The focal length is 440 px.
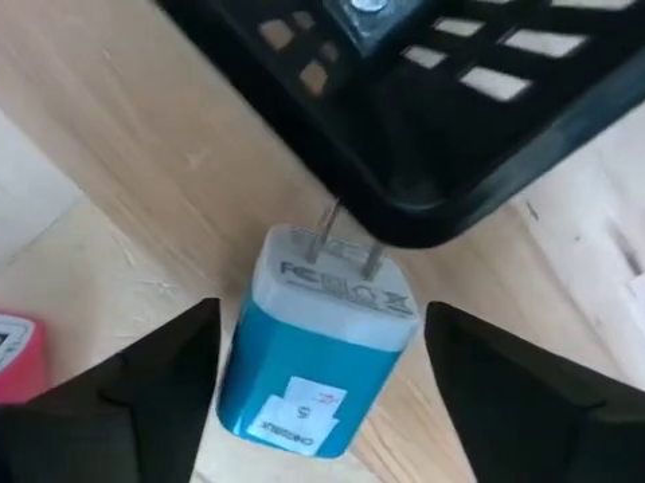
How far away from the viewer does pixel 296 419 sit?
84mm

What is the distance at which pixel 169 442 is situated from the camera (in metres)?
0.070

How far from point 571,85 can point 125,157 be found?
3.39 inches

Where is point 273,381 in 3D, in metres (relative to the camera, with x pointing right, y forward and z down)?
(-0.009, 0.081, 0.026)

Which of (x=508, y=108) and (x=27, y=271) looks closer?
(x=508, y=108)

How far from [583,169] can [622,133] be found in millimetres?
10

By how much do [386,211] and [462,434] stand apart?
0.067 m

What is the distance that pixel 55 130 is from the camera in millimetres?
93

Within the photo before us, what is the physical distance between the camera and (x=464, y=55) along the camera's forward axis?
0.065 meters

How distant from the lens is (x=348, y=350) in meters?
0.079

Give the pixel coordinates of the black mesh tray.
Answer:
(485, 93)

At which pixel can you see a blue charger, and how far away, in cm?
(311, 350), 7.9 cm

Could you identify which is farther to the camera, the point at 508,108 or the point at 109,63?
the point at 109,63

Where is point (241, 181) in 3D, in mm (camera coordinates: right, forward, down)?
(-19, 99, -14)

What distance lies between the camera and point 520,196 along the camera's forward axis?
104 mm

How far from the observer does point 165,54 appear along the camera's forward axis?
88mm

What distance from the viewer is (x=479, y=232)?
0.351 ft

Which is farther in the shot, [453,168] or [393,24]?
[393,24]
